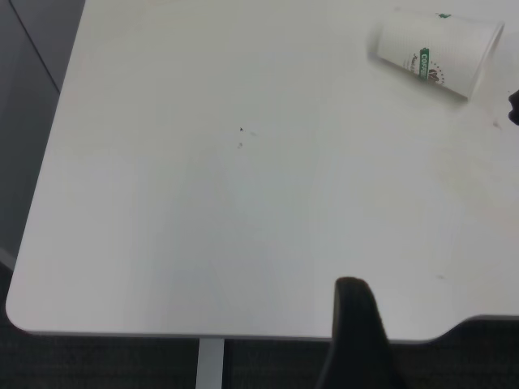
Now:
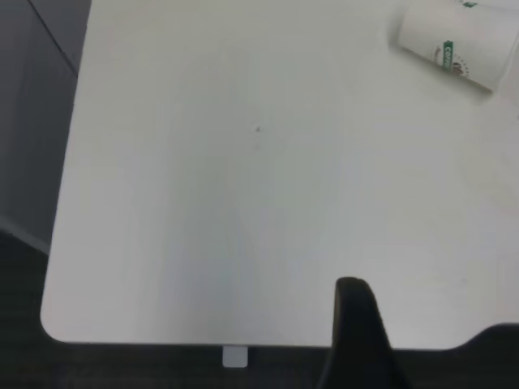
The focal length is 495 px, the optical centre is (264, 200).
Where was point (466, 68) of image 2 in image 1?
[442, 74]
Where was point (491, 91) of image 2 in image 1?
[465, 99]
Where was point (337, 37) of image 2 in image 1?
[320, 48]
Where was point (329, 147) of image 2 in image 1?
[312, 147]
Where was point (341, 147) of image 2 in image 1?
[324, 147]
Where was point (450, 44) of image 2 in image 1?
[426, 51]
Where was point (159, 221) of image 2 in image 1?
[141, 213]
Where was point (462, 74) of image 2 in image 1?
[438, 81]
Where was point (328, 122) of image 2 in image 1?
[311, 124]
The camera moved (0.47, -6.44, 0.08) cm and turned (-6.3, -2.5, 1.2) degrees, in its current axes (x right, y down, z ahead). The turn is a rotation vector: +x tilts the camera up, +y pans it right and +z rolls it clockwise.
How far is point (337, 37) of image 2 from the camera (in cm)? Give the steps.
In image 1: (320, 48)
Lens distortion: small
Without the rotation = (320, 48) rotated by (6.3, 2.5, -1.2) degrees = (341, -16)
Shift in y = -16 - 37 = -53 px
Pixels from centre = -16 - 200 = -216 px
Depth = (focal length * move down - pixels from centre * move ahead) / shift = (495 * (-6.44) - (-216) * 0.08) / (-53) = (-3187.8 - (-17.28)) / (-53) = -3170.52 / (-53) = 59.8 cm
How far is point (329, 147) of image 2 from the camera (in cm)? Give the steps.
In image 1: (312, 147)
Lens distortion: small
Without the rotation = (312, 147) rotated by (6.3, 2.5, -1.2) degrees = (333, 89)
Shift in y = 89 - 147 = -58 px
Pixels from centre = 89 - 200 = -111 px
Depth = (focal length * move down - pixels from centre * move ahead) / shift = (495 * (-6.44) - (-111) * 0.08) / (-58) = (-3187.8 - (-8.88)) / (-58) = -3178.92 / (-58) = 54.8 cm
